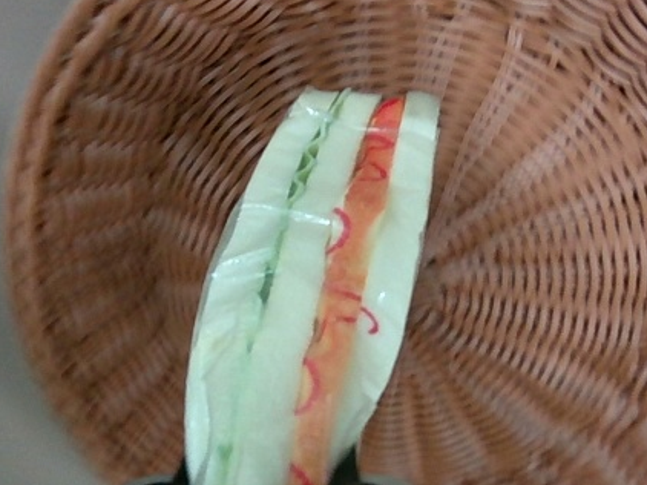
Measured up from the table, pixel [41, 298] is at 56 mm.
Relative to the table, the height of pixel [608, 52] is 17 mm.
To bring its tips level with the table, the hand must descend 114 mm.
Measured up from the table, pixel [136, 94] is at 32 mm.
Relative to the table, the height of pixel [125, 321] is 27 mm.
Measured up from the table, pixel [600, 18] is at 25 mm.
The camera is 247 mm above the table.
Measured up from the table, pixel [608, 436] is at 17 mm.
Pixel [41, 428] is 0 mm above the table.
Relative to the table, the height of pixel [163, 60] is 31 mm.
